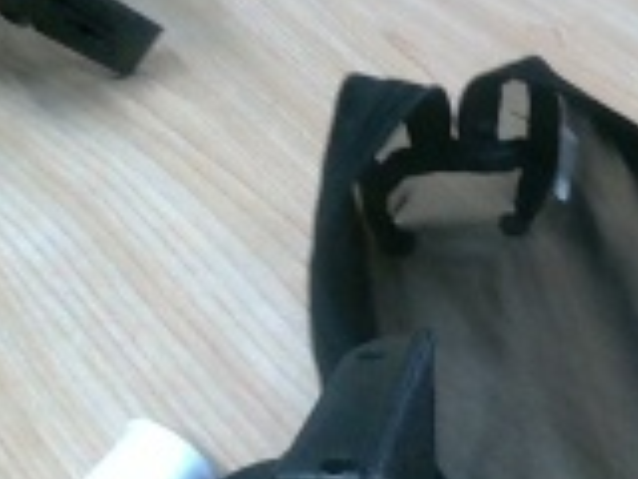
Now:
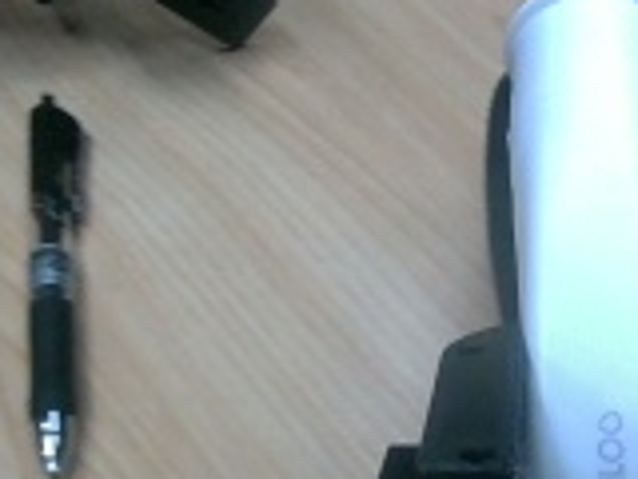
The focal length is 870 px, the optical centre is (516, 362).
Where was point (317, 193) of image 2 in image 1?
[194, 208]
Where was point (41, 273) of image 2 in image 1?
out of view
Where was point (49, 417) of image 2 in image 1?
out of view
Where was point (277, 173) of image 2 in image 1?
[155, 191]
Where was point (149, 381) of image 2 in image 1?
[10, 394]
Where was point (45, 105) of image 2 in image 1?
out of view
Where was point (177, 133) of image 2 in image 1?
[59, 158]
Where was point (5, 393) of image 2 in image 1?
out of view
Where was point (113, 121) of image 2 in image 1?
out of view
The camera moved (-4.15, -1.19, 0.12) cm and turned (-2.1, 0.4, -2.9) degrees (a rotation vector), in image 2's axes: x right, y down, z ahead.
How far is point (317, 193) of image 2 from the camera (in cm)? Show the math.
In image 1: (194, 208)
Lens distortion: small
Corrected for the turn = (194, 208) rotated by (2.1, -0.4, 2.9) degrees = (194, 158)
Disparity in x = 194 - 317 = -123 px
Pixels from centre = 194 - 516 = -322 px
Depth = (focal length · move right - pixels from centre · move ahead) / disparity = (870 · (-4.15) - (-322) · 0.12) / (-123) = (-3610.5 - (-38.64)) / (-123) = -3571.86 / (-123) = 29.0 cm
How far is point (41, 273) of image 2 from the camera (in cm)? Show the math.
In image 1: out of view, so can't triangulate
Estimated depth ≈ 24.0 cm
